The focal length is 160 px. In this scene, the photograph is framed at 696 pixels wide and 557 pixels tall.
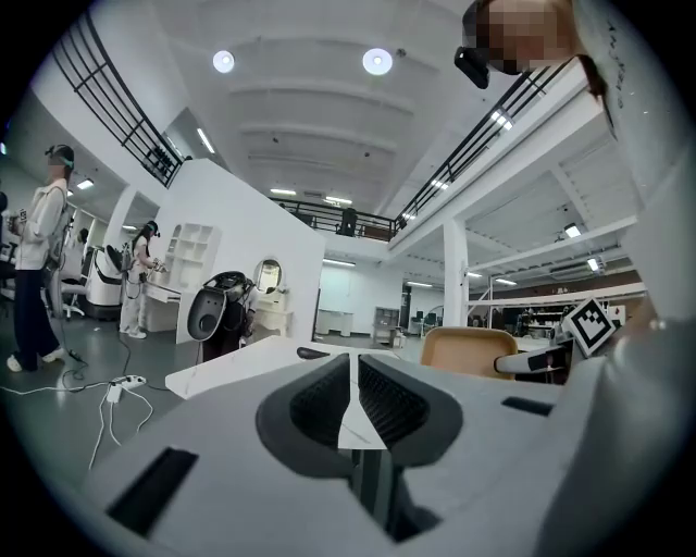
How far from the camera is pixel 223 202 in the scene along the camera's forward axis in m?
2.44

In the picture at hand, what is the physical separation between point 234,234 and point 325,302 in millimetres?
3252

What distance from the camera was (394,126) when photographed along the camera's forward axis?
3.83m

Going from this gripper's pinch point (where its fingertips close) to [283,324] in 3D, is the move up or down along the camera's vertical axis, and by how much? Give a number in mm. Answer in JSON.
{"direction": "down", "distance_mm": 584}

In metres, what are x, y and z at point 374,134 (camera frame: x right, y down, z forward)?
(0.729, -4.398, 4.180)

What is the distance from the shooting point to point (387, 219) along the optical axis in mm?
4625

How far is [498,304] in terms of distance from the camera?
55.72 inches

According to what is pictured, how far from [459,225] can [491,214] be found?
2.442ft

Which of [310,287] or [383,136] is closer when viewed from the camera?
[310,287]

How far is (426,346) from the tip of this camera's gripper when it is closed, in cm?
22.8

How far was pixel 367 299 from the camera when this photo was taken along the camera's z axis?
522.0cm

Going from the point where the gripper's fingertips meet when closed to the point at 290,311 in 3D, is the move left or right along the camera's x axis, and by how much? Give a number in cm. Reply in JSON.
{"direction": "left", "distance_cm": 88.3}

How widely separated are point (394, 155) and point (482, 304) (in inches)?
216.08

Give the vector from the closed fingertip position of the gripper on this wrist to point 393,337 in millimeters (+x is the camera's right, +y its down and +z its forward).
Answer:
(1296, 1908, 4741)

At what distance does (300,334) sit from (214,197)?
2996 mm

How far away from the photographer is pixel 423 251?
408.3cm

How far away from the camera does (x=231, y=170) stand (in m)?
4.39

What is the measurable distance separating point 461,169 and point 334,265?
13.665ft

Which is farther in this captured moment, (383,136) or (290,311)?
(383,136)

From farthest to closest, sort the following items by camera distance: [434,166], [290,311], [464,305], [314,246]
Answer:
[434,166]
[314,246]
[290,311]
[464,305]

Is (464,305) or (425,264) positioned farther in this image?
(425,264)

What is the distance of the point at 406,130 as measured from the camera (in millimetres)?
3778

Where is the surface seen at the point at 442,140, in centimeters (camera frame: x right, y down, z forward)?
(275.2, -407.6, 377.7)

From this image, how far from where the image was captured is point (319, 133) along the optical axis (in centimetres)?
419.9

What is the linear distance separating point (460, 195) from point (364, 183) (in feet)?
17.34

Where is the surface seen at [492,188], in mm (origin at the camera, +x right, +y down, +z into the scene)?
(1584, -973, 1384)

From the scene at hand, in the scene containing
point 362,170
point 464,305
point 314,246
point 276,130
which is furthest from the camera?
point 362,170
